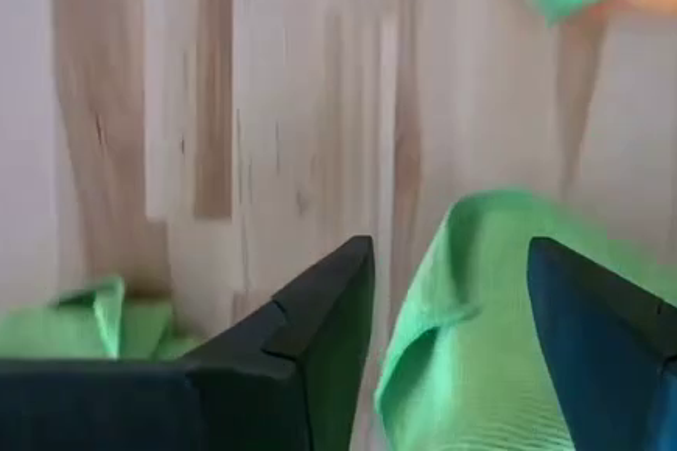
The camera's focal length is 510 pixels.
If the green cloth at (464, 391) gets towed away from the middle of the image, which side goes last, left or right?
Answer:
left
If a hook dragged the green towel at (98, 325) horizontally until it reached the nearer side edge of the picture, would it move right or left?
Answer:
left
